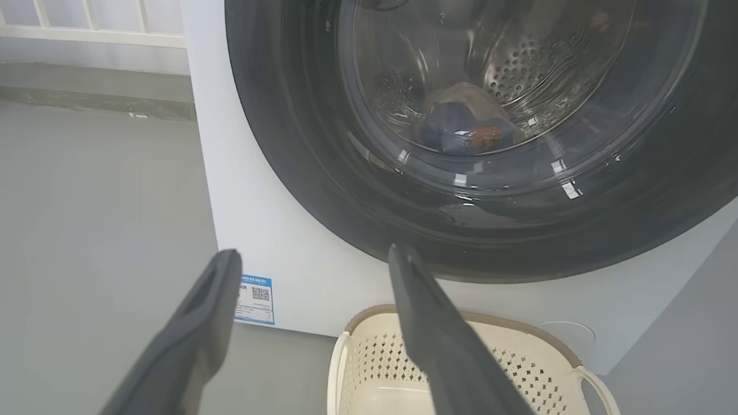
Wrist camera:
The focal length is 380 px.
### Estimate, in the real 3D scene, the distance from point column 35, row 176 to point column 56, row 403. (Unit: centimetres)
Somewhere around 72.1 centimetres.

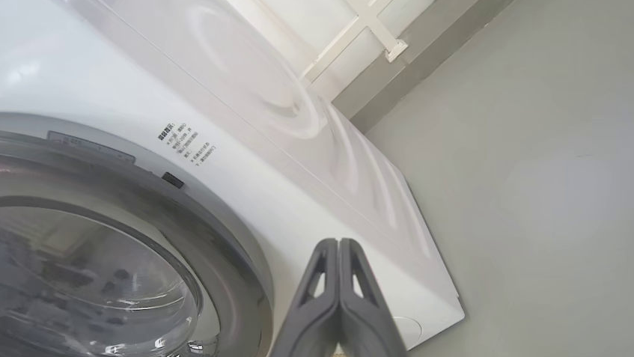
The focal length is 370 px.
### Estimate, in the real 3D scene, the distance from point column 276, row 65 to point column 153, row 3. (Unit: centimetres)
Somewhere around 26.4 centimetres.

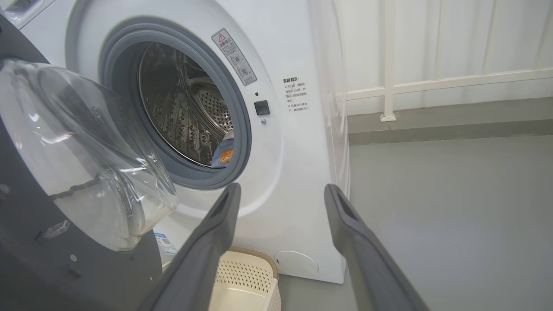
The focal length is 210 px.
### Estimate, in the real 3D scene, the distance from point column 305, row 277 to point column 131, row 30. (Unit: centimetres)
Somewhere around 62.2 centimetres.

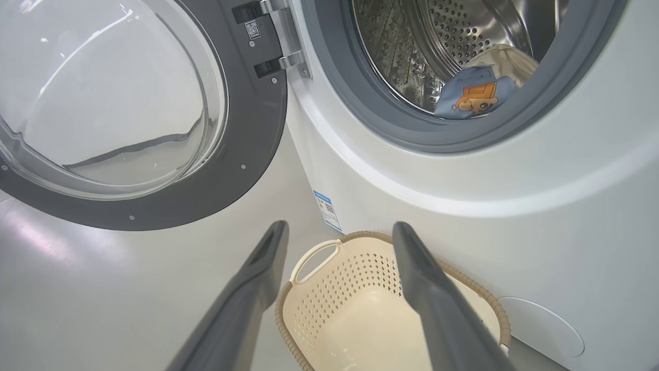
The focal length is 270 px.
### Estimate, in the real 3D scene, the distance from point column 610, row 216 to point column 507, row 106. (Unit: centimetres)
Somewhere around 12.4 centimetres.

